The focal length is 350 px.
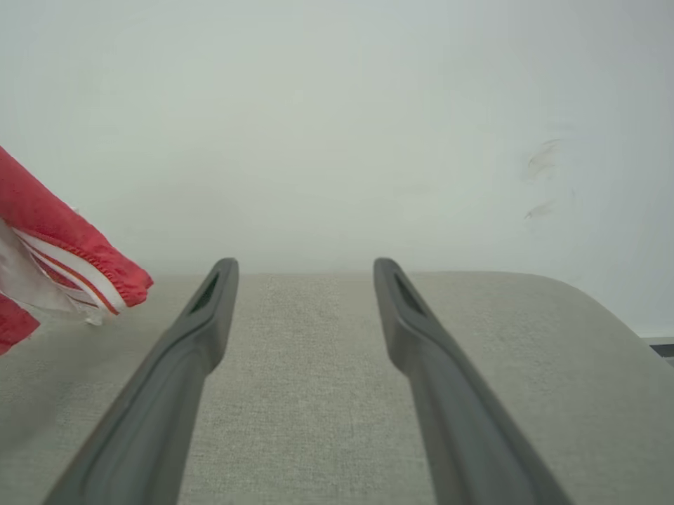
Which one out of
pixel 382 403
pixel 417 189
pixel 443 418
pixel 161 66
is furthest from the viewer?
pixel 417 189

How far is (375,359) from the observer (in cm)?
32.6

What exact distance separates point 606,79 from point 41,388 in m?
0.820

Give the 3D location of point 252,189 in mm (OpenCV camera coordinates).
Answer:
(-147, -111, 582)

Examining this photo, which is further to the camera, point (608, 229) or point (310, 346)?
point (608, 229)

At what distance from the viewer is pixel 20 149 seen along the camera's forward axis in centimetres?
52.3

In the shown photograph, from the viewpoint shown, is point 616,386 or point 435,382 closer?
point 435,382

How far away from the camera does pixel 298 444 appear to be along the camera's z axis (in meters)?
0.250

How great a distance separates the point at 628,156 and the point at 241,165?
642mm

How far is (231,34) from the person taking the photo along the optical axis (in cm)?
47.6

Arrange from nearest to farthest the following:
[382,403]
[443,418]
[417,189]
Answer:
[443,418]
[382,403]
[417,189]

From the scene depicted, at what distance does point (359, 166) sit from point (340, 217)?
96mm

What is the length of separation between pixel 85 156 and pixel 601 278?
38.59 inches

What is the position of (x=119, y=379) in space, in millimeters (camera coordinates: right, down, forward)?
(-198, 116, 291)

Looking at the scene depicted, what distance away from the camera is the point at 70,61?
1.548ft

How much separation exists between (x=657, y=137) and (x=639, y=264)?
0.245 metres

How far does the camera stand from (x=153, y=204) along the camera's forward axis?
583 millimetres

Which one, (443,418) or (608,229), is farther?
(608,229)

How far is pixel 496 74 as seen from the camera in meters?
0.527

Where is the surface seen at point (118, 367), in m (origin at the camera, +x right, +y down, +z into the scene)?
(-0.207, 0.110, 0.303)

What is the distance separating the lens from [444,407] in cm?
6.7

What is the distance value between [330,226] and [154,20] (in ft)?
1.368

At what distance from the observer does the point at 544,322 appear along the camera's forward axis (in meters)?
0.393
